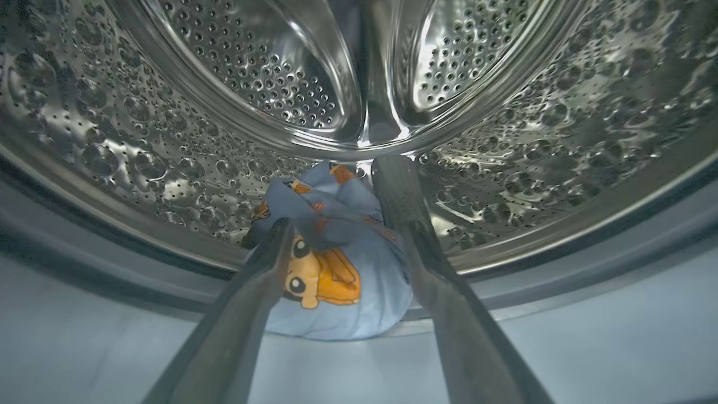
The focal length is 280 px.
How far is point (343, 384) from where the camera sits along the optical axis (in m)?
0.16

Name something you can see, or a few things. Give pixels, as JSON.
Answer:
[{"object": "drum", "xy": [168, 163]}, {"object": "blue garment", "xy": [359, 292]}]
